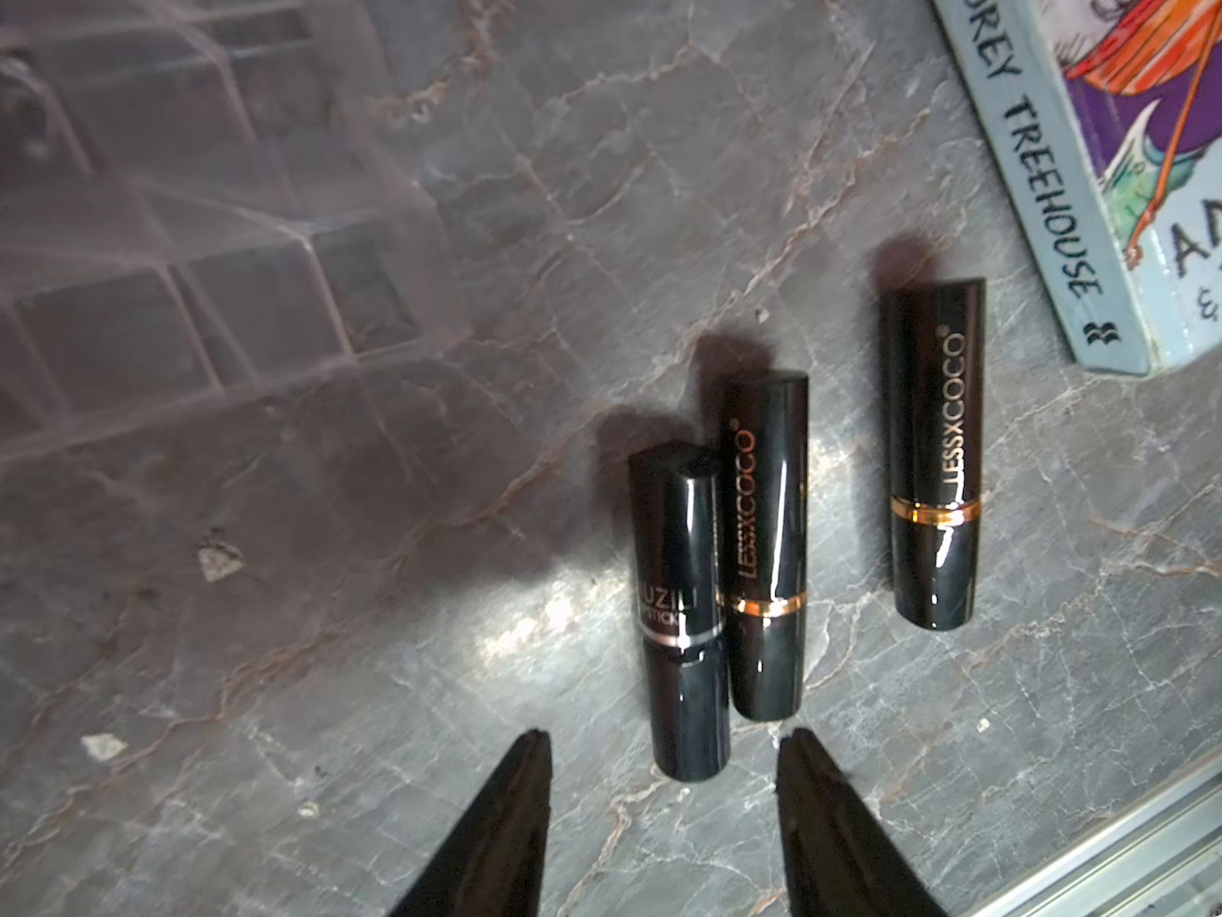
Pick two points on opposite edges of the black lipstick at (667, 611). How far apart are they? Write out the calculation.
True size ≈ 1.8 cm
Edge pixels: (638, 613), (718, 608)
Size in the image = √((718 - 638)² + (613 - 608)²) = 80 px
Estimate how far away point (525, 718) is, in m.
0.133
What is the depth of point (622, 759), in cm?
14.3
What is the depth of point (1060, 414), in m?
0.146
